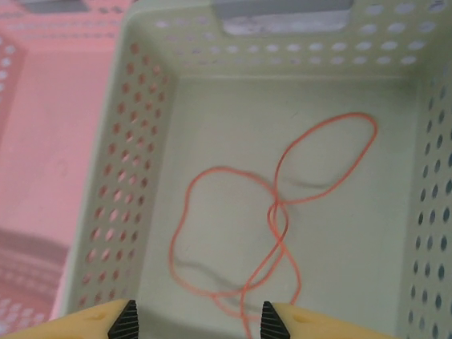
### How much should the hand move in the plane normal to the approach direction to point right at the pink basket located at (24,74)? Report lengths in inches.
Left 7.9 in; up 1.6 in.

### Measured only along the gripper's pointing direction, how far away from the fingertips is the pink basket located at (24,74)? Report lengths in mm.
312 mm.

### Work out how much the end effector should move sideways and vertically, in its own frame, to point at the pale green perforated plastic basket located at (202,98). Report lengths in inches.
Right 0.1 in; up 1.1 in.

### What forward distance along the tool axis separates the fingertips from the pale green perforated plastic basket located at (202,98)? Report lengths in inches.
8.5 in.

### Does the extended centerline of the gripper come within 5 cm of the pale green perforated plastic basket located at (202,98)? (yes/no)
Yes.

